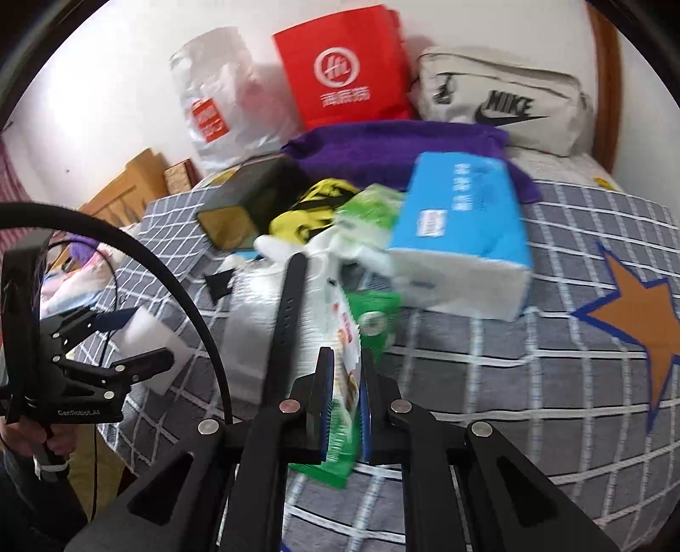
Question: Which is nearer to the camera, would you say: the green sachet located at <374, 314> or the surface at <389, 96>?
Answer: green sachet located at <374, 314>

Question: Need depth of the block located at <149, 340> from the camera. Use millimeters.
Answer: 173

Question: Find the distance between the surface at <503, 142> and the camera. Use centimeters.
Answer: 28.7

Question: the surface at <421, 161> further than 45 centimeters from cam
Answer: nope

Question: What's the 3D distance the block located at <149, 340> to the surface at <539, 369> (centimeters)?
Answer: 28.7

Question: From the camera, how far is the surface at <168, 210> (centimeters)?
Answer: 43.1

